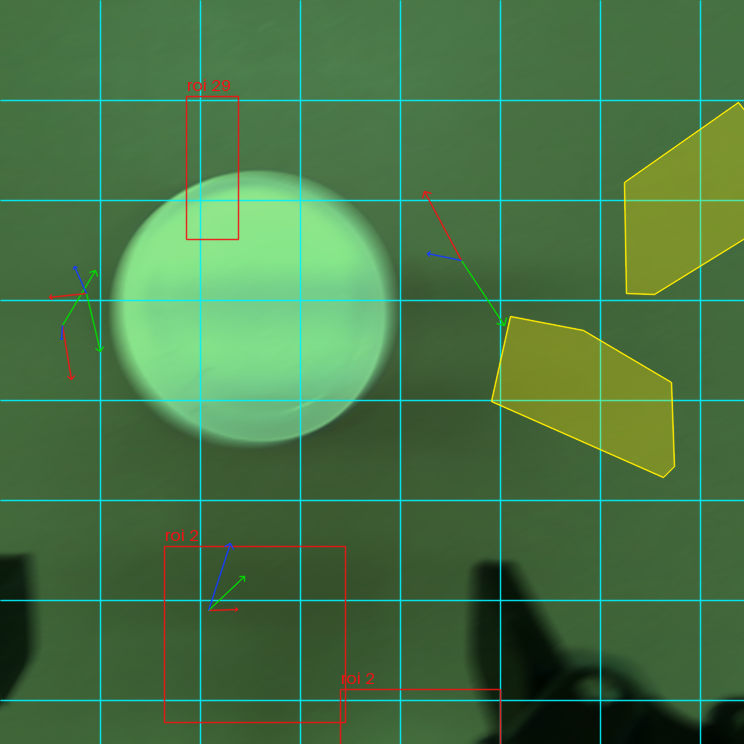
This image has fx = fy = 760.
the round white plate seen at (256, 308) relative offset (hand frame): left 2.2 centimetres, up 1.6 centimetres, forward 35.6 centimetres
